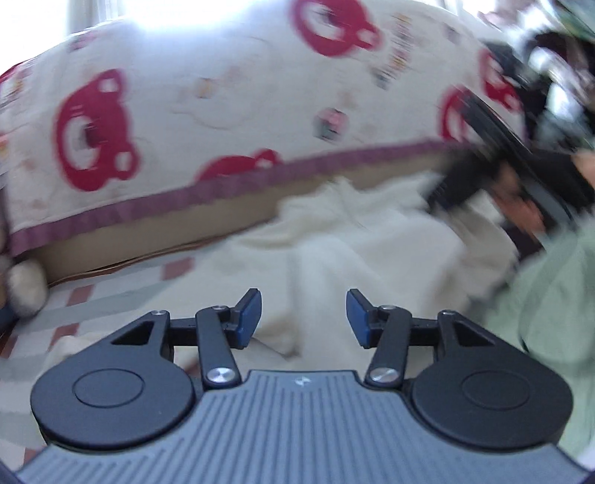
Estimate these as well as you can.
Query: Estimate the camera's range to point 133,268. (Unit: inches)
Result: I'd say 20.9in.
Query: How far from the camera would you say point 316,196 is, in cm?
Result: Somewhere near 58.3cm.
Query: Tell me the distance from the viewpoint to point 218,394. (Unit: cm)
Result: 5.6cm from the camera.
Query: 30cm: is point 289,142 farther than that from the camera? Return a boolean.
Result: True
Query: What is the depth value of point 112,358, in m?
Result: 0.060m, roughly.
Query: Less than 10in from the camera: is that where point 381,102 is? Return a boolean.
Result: False
